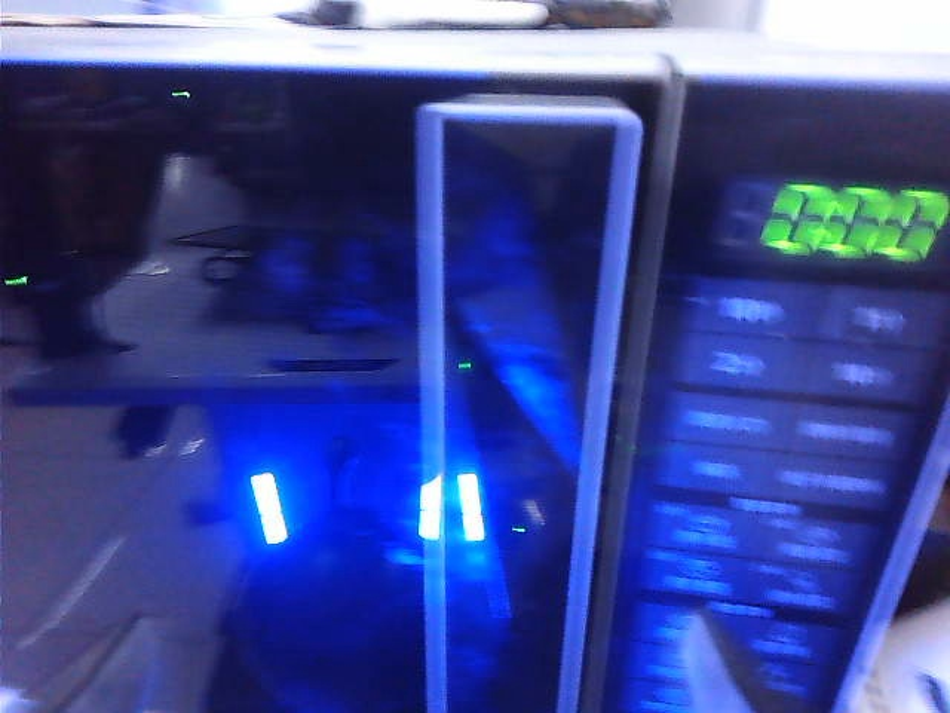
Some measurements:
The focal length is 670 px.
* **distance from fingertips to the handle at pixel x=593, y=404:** 2.4 in.
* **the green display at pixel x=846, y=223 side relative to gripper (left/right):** Right.
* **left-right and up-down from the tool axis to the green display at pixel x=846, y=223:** Right by 3.4 in, then up by 1.1 in.
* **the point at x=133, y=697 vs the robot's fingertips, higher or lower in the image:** Lower.
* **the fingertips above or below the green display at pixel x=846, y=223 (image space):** Below.
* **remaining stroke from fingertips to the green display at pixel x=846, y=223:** 3.2 in.
